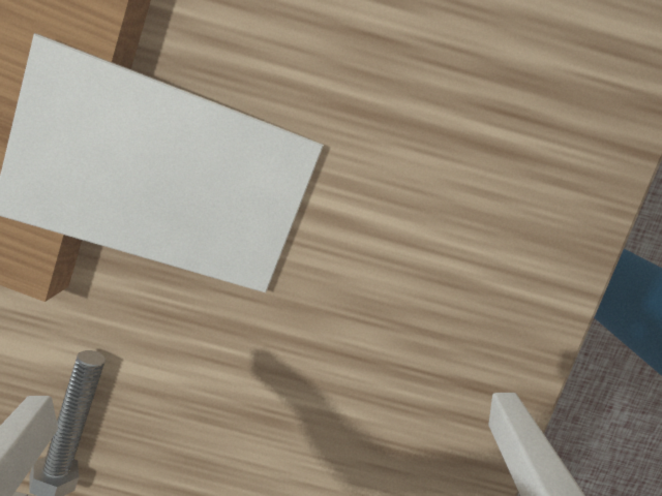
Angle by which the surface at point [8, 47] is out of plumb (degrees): 90
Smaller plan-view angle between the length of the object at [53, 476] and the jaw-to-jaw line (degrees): 68
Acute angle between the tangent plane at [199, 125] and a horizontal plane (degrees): 13
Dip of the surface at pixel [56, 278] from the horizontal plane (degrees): 89
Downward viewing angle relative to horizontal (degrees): 75
